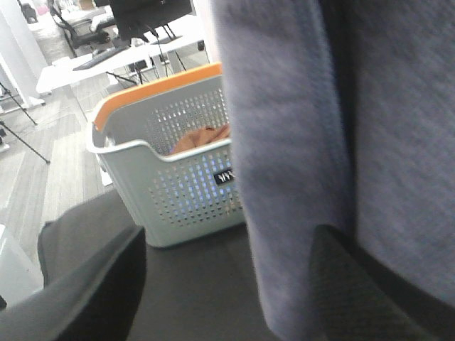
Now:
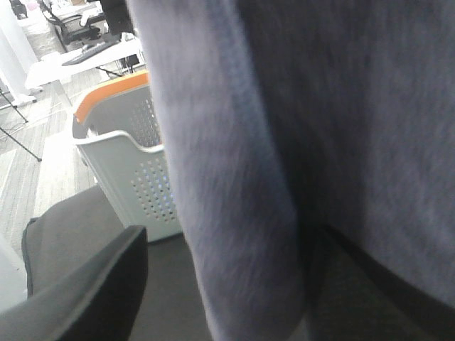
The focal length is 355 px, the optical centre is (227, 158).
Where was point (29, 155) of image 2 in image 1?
[38, 158]
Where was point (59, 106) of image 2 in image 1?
[68, 110]
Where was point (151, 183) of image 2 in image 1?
[167, 190]
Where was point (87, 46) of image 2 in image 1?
[98, 51]
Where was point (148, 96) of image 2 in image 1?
[164, 104]
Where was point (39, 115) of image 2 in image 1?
[48, 118]
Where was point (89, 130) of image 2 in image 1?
[106, 138]
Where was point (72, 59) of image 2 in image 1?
[83, 64]
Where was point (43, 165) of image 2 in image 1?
[52, 168]
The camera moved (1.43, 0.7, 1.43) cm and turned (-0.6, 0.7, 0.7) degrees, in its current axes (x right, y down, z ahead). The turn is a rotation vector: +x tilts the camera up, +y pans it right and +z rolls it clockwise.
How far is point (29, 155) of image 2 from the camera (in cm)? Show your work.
Match in image 1: (38, 158)
Lens distortion: small
With the camera's turn undone = (38, 158) rotated by (0.6, -0.7, -0.7) degrees = (32, 157)
Shift in x = 32 - 29 = 3 px, too small to triangulate
Depth ≈ 279.1 cm
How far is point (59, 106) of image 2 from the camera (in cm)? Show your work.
Match in image 1: (68, 110)
Lens distortion: small
With the camera's turn undone = (68, 110) rotated by (0.6, -0.7, -0.7) degrees = (62, 108)
Shift in x = 62 - 59 = 3 px, too small to triangulate
Depth ≈ 366.6 cm
